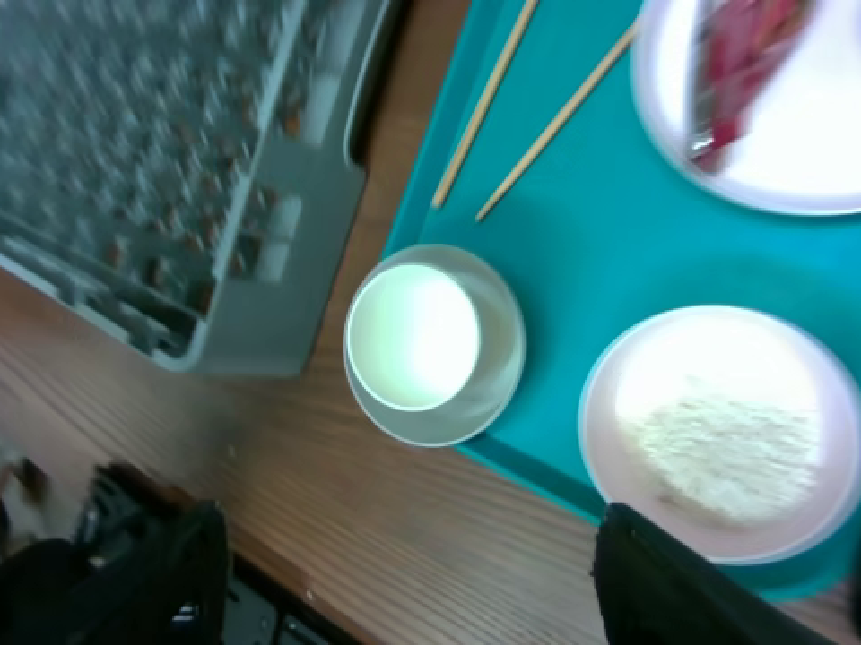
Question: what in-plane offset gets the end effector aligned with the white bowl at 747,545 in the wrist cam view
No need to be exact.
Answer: 16 centimeters right, 14 centimeters down

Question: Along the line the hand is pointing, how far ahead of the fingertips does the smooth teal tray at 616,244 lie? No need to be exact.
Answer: approximately 26 centimeters

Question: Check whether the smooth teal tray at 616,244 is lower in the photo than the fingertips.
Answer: no

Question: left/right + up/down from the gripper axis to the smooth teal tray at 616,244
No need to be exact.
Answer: 12 centimeters right, 3 centimeters down

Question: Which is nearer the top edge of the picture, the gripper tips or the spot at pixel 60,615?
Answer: the gripper tips

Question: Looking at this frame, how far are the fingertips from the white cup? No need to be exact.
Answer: approximately 22 centimeters

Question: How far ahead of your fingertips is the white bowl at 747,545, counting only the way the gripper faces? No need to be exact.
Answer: approximately 13 centimeters

